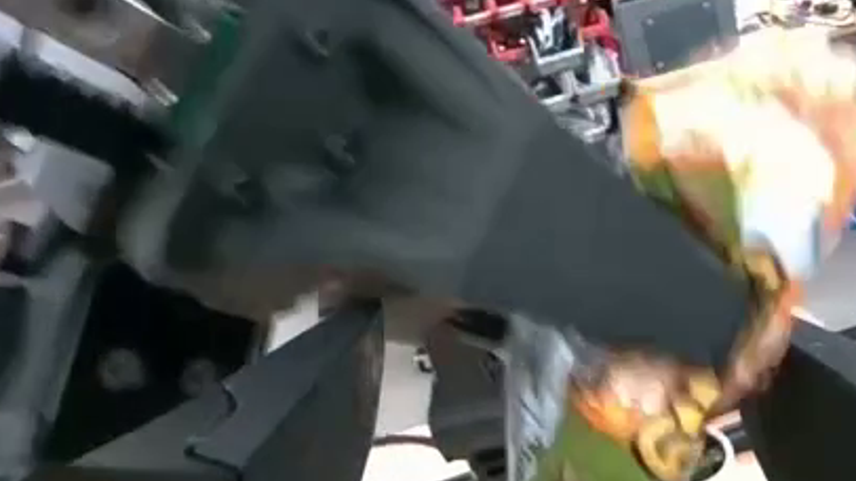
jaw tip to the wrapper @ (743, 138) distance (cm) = 4
